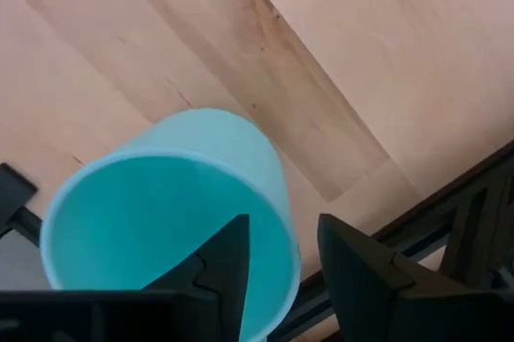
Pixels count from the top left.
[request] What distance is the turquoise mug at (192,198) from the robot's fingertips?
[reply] It's 73 mm.
